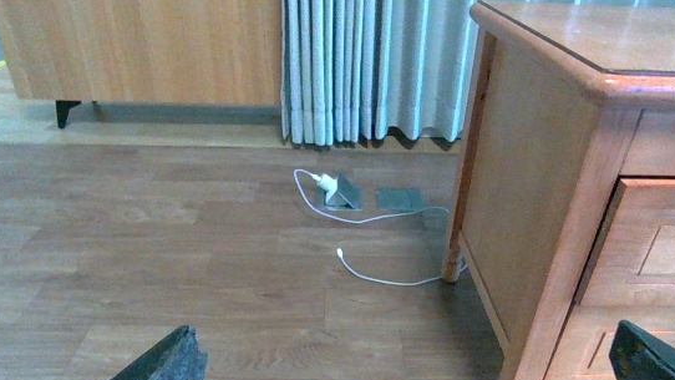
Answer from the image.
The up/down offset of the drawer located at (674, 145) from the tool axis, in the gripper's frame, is 7 cm down.
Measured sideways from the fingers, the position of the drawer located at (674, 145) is 27 cm right.
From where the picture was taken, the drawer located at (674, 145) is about 43 cm away.
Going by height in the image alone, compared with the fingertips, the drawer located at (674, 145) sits higher.
